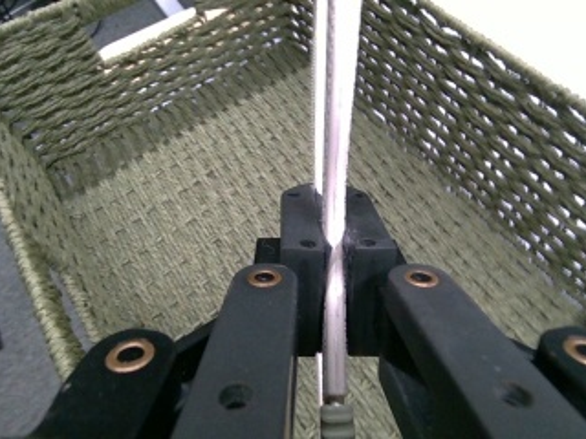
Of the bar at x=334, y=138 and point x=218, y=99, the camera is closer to the bar at x=334, y=138.
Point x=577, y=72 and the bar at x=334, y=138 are 0.40 meters apart.
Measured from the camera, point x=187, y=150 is 0.33 meters away.
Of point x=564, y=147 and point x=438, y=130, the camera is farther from point x=438, y=130.
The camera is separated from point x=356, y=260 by 0.09 meters.
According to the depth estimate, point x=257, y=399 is 0.05 meters from the camera.
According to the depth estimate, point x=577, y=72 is 0.37 meters from the camera.
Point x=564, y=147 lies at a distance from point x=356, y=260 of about 0.19 meters.
